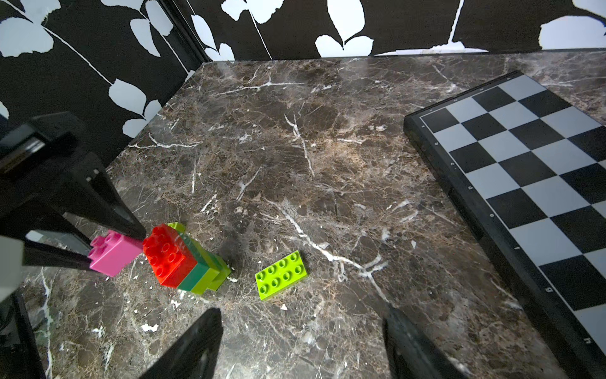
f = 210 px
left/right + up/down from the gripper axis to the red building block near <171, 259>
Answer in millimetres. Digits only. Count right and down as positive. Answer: -130, 61
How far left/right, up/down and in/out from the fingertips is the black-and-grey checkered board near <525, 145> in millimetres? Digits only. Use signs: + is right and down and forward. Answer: 234, -32, 160
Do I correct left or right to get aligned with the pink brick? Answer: left
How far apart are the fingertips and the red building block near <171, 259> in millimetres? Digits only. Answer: 175
